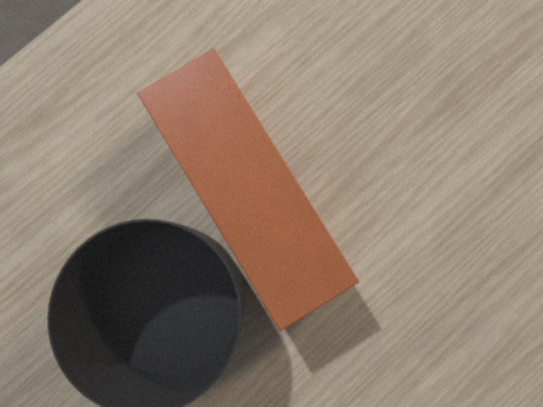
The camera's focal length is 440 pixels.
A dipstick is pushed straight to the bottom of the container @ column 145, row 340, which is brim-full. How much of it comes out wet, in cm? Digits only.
6.2
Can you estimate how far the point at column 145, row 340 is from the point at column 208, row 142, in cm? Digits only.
14.4
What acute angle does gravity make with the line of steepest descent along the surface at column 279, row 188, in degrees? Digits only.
90
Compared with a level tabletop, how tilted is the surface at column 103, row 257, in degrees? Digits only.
87
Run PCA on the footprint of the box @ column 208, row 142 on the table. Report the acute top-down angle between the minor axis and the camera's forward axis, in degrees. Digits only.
59
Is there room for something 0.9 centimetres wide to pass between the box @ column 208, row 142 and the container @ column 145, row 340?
no
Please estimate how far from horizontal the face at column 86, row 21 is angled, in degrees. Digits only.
0
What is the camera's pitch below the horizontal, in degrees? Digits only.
85
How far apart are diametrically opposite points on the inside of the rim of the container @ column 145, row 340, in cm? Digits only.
10.5
